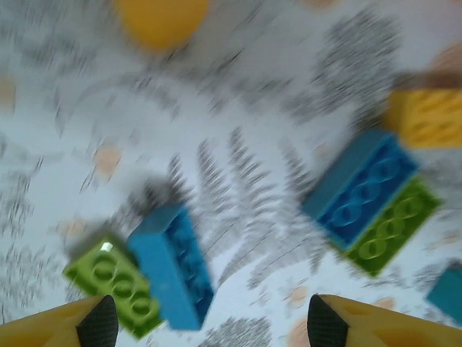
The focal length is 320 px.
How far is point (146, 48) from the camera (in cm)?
15.7
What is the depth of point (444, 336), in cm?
6.4
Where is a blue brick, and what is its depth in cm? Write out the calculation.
Pixel: (173, 268)
Edge pixels: (150, 213), (200, 328)
Size in the image = √((200 - 150)² + (328 - 213)²) = 125 px
True size ≈ 6.7 cm
Distance from the camera = focal length · true size / size in the image = 320 · 6.7 / 125 = 17.2 cm
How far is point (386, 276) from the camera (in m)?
0.227
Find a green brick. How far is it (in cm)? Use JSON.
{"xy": [111, 283], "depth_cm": 18.0}
